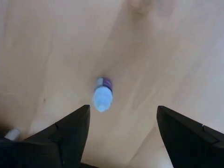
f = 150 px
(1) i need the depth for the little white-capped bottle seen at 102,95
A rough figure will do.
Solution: 135 mm
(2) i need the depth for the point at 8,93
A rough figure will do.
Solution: 165 mm
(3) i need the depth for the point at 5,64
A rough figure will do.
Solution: 153 mm
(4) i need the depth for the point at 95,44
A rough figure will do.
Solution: 149 mm
